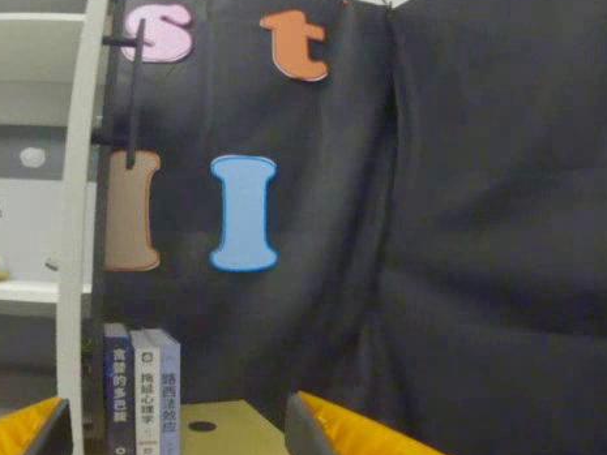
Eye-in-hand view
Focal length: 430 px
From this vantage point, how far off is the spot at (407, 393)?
100.0 centimetres.
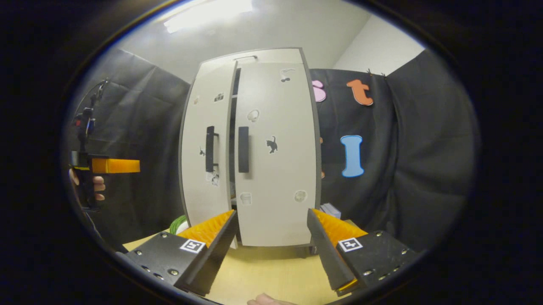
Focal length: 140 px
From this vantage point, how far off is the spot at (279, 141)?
40.3 centimetres.
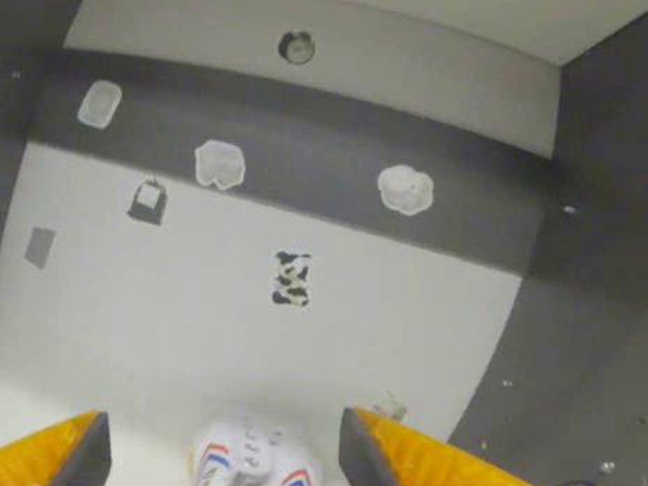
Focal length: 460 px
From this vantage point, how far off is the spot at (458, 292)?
37.6 centimetres.
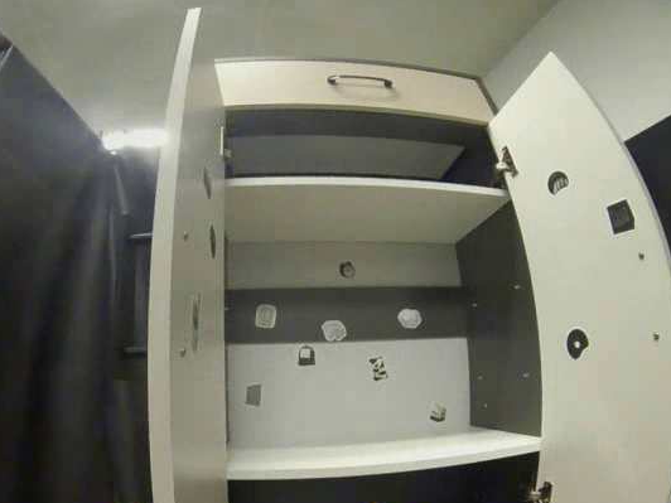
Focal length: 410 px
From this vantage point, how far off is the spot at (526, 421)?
53.7 centimetres.
